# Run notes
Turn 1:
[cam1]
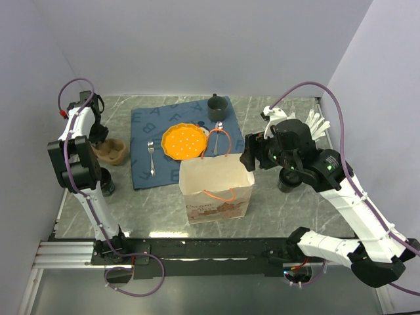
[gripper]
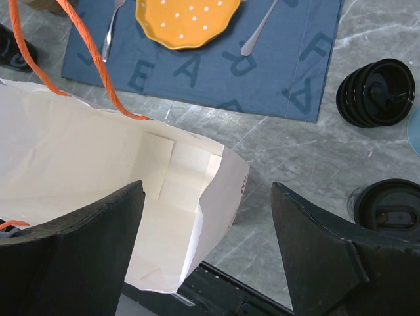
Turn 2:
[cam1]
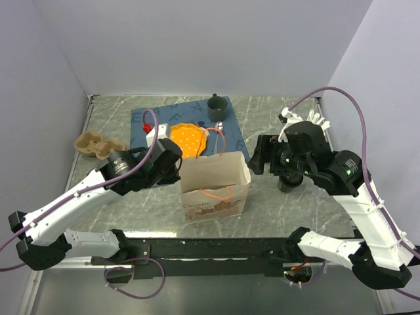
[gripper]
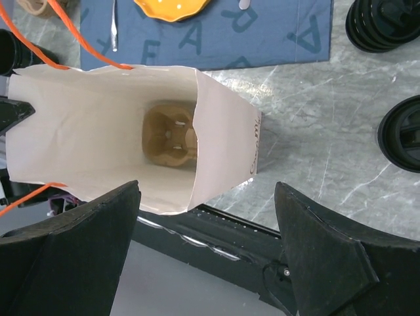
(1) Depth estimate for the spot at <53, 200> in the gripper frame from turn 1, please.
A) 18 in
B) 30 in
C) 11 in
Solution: C
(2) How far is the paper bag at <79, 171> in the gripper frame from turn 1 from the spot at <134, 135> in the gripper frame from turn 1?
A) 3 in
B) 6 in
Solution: B
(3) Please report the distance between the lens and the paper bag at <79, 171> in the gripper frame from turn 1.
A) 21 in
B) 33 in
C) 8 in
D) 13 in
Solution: D
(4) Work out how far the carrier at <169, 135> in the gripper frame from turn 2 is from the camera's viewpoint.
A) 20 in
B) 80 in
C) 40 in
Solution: A
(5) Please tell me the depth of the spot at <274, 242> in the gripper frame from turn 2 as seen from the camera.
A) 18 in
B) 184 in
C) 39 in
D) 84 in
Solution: A
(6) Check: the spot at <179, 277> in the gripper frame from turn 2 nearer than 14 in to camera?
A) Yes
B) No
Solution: B
